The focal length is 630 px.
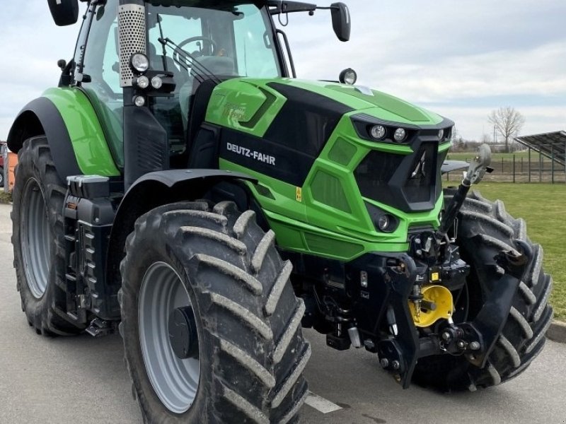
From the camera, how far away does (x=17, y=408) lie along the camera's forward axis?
13.3 feet

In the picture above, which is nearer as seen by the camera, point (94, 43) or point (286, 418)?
point (286, 418)

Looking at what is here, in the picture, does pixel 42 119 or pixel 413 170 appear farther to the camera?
pixel 42 119

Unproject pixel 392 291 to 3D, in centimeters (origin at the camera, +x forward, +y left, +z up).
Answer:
(322, -56, -41)

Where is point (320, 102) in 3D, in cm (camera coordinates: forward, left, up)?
(350, -21, 61)

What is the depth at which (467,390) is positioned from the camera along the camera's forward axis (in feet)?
13.9

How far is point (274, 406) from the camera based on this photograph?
2857 mm

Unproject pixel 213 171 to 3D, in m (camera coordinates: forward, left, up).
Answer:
(3.40, 0.38, 0.22)

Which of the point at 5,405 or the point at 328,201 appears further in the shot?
the point at 5,405

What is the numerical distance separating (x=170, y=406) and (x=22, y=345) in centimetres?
232

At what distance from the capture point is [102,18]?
479cm

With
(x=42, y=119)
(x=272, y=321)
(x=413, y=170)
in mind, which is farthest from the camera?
(x=42, y=119)

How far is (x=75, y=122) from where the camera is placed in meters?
4.73

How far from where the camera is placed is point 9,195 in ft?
64.2

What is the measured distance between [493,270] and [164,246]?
201cm

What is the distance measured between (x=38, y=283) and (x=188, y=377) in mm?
2527

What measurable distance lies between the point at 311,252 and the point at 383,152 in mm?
709

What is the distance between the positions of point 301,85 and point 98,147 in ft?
5.57

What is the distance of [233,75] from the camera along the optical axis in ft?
14.8

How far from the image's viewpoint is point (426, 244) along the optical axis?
3.36 metres

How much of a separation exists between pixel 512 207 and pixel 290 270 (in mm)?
15237

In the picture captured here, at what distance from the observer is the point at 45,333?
5328 mm

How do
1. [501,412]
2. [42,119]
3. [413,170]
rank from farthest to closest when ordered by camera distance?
[42,119] → [501,412] → [413,170]
